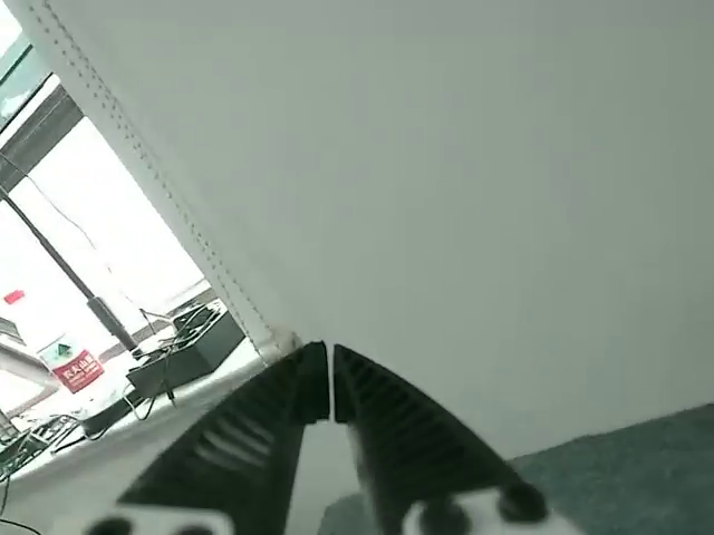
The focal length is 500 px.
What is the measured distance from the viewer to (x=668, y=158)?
451 millimetres

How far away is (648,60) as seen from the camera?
0.428 meters

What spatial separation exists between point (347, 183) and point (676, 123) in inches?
11.95

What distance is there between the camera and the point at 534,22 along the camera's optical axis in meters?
0.438

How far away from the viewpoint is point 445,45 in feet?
1.511

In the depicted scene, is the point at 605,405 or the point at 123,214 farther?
the point at 123,214

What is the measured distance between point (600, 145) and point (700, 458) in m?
0.320

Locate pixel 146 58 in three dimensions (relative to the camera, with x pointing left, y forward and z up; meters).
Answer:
(0.214, 0.521, 0.217)

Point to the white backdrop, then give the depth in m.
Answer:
(469,167), 0.496 m

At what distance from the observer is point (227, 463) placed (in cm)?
8.9

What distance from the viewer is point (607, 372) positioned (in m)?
0.559

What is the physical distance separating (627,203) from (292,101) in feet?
1.110

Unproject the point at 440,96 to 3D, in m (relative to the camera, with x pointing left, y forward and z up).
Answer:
(-0.080, 0.477, 0.163)

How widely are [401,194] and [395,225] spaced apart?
0.117 feet

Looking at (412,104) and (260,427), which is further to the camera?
(412,104)

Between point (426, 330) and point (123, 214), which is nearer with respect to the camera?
point (426, 330)

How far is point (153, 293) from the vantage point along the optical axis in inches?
43.71

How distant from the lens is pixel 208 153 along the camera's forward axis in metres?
0.552
